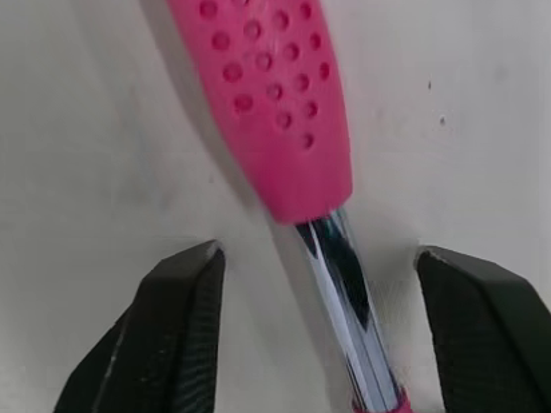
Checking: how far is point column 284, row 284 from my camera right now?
9.8 centimetres
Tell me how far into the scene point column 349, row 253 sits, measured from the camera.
9.3 centimetres
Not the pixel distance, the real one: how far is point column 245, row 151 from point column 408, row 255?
3.9 centimetres
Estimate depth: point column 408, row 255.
9.8 centimetres
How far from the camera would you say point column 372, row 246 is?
9.7 centimetres
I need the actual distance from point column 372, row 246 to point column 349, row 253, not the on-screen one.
0.7 centimetres
